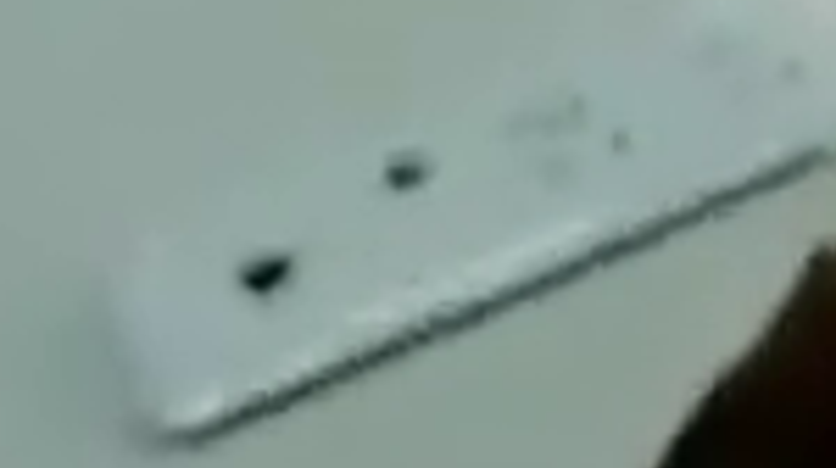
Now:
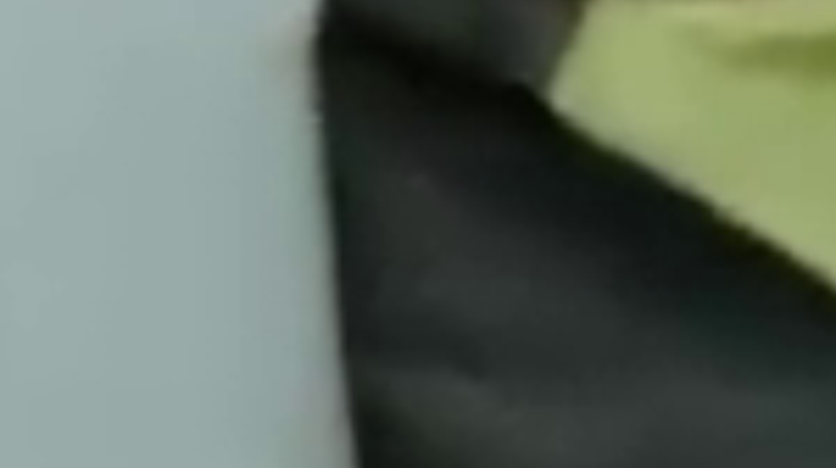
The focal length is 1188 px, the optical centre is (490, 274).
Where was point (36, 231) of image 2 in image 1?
out of view
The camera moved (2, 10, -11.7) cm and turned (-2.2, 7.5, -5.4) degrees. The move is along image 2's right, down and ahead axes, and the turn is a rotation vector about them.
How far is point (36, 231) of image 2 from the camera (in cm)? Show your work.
Same point in image 1: out of view, so can't triangulate
Estimated depth ≈ 20.1 cm
